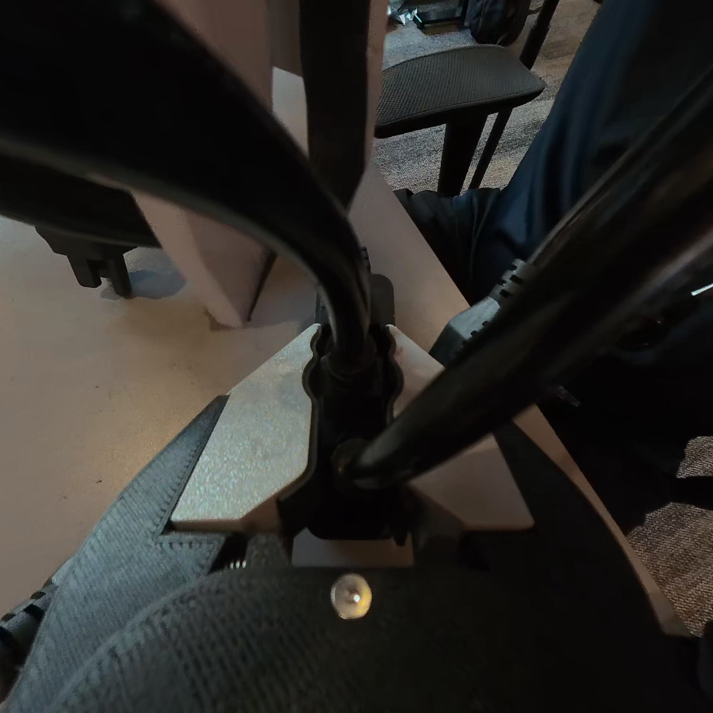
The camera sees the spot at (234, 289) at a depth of 6.1 centimeters.
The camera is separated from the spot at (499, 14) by 152.4 centimeters.
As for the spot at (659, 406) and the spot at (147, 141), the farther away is the spot at (659, 406).
